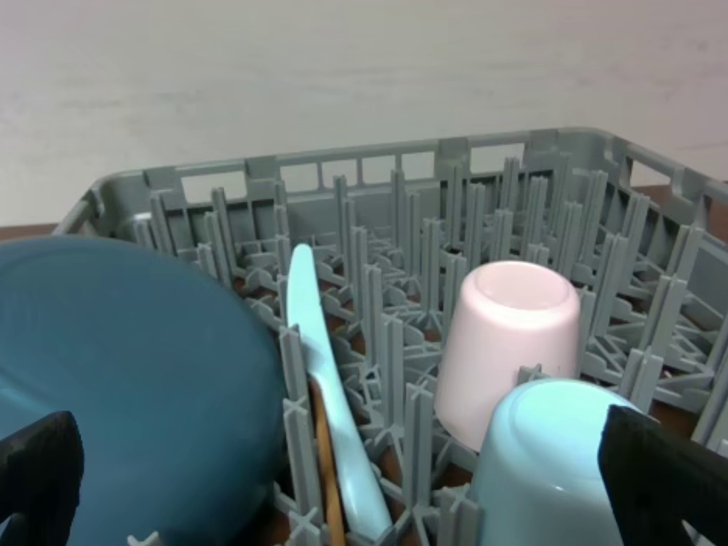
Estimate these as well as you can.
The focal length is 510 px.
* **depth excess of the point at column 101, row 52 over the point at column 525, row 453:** 0.346 meters
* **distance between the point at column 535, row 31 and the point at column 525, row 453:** 0.506 meters
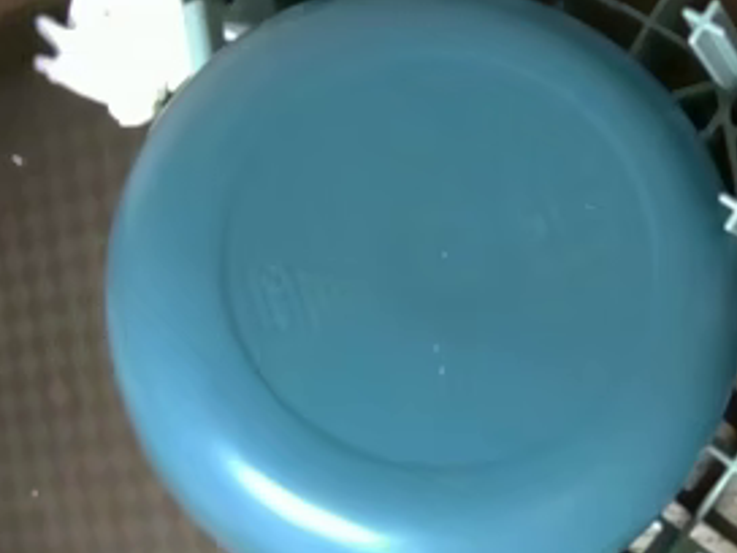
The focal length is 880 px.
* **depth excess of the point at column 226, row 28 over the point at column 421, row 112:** 0.068 meters
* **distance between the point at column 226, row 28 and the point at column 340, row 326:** 0.128 meters
